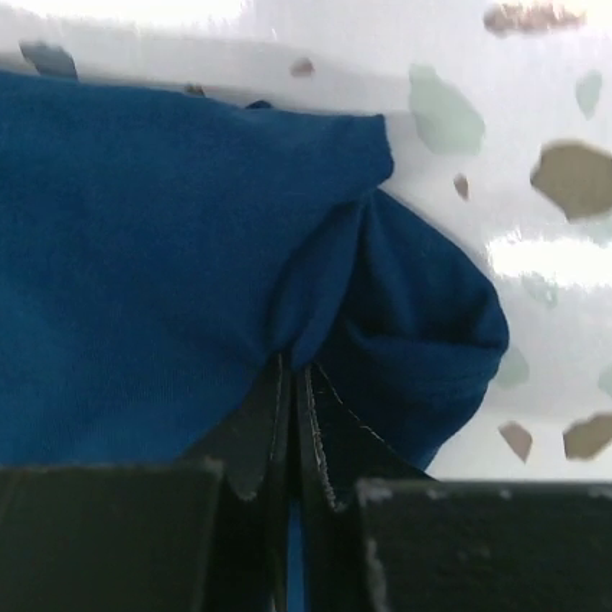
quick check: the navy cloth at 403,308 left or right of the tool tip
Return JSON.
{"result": "right"}
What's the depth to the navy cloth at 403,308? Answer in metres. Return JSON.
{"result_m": 0.136}
